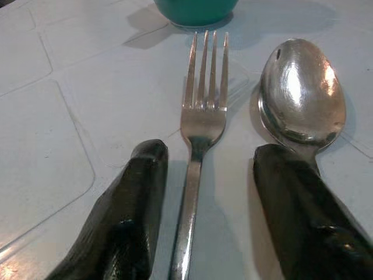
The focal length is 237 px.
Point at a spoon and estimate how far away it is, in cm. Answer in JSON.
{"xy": [302, 91], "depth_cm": 11.1}
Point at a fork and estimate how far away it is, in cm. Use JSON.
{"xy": [199, 123], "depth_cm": 12.4}
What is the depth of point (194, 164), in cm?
10.7
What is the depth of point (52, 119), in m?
0.14
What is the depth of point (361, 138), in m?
0.11
